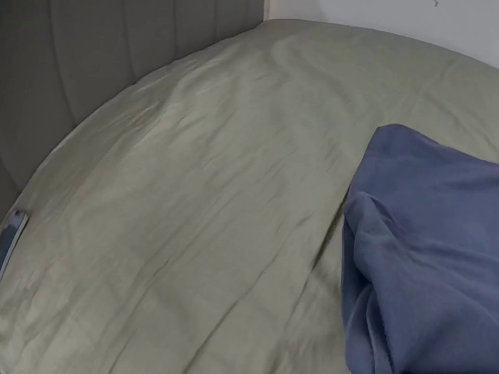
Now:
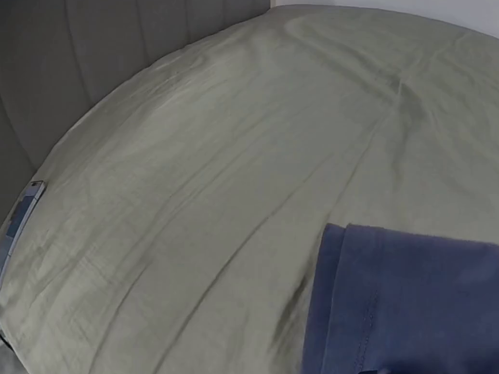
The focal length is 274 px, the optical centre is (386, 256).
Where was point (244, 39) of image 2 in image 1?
[230, 62]
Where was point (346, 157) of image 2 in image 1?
[319, 228]
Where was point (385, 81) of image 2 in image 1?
[367, 127]
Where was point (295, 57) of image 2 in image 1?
[277, 90]
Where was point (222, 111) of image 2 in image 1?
[199, 158]
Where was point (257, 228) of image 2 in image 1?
[232, 311]
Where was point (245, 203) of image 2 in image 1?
[219, 280]
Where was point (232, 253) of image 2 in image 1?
[209, 336]
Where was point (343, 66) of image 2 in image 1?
[325, 105]
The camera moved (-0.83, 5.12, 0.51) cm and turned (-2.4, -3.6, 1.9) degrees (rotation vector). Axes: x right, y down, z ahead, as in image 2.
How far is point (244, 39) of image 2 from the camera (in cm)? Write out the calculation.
Same point in image 1: (230, 62)
Lens distortion: too large to triangulate
Estimated depth ≈ 39.1 cm
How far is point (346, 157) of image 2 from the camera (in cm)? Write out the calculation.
Same point in image 1: (319, 228)
Lens distortion: too large to triangulate
Estimated depth ≈ 21.4 cm
